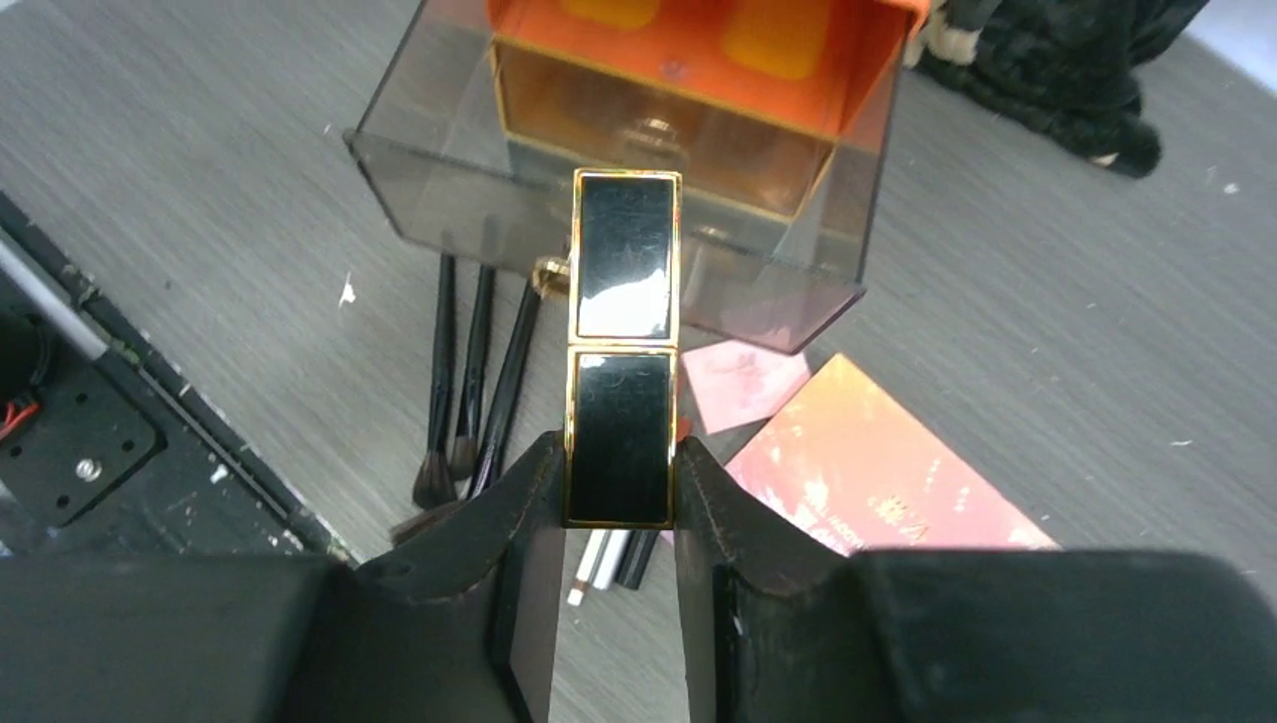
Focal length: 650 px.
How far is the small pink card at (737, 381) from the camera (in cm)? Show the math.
Physical size ≈ 7.3 cm
Edges: (693, 394), (806, 362)
Size in pixels = √((806 - 693)² + (394 - 362)²) = 117 px
Distance from the camera = focal length · physical size / size in pixels = 650 · 7.3 / 117 = 40.6 cm
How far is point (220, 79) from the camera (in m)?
0.433
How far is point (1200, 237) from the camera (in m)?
0.459
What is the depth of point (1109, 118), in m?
0.446
